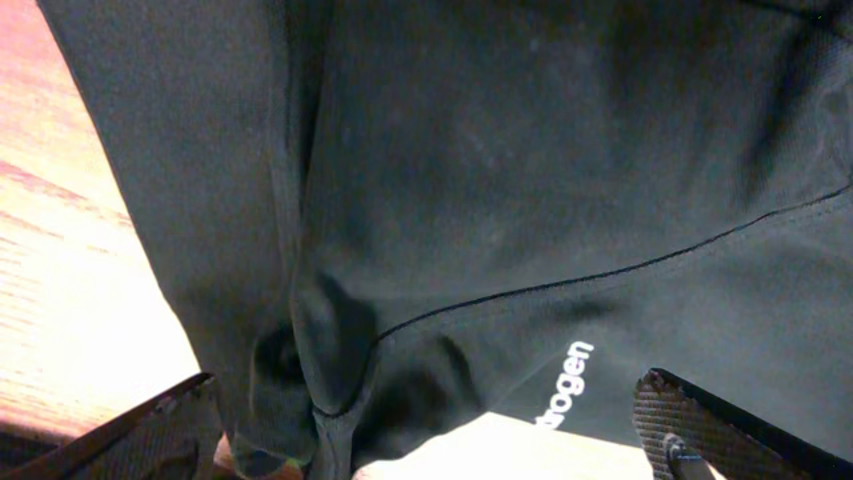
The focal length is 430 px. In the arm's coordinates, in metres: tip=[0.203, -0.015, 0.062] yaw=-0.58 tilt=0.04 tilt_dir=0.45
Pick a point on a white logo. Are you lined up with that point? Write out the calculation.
White logo: pixel (569, 382)
Spot straight below the gripper: (424, 263)
Gap right in the image: about 0.060 m
Gap up in the image: about -0.053 m
Image right, in the arm's axes = (cos(yaw), sin(yaw)) = (cos(-0.58), sin(-0.58)) = (0.836, -0.548)
Image up, in the arm's axes = (-sin(yaw), cos(yaw)) = (0.548, 0.836)
Move = gap right * image right + gap up * image up = 0.060 * (0.836, -0.548) + (-0.053) * (0.548, 0.836) = (0.021, -0.077) m
New position = tip + move = (0.203, -0.015) + (0.021, -0.077) = (0.224, -0.092) m
Length of the move = sqrt(0.021^2 + (-0.077)^2) = 0.080 m
Lined up (within 0.02 m)? 0.080 >= 0.02, so no
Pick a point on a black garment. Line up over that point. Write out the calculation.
Black garment: pixel (451, 187)
Spot straight below the gripper: (424, 263)
Gap right in the image: about 0.009 m
Gap up in the image: about 0.026 m
Image right, in the arm's axes = (cos(yaw), sin(yaw)) = (cos(-0.58), sin(-0.58)) = (0.836, -0.548)
Image up, in the arm's axes = (-sin(yaw), cos(yaw)) = (0.548, 0.836)
Move = gap right * image right + gap up * image up = 0.009 * (0.836, -0.548) + 0.026 * (0.548, 0.836) = (0.022, 0.017) m
New position = tip + move = (0.203, -0.015) + (0.022, 0.017) = (0.225, 0.002) m
Length of the move = sqrt(0.022^2 + 0.017^2) = 0.028 m
Already lined up (within 0.02 m)? 0.028 >= 0.02, so no
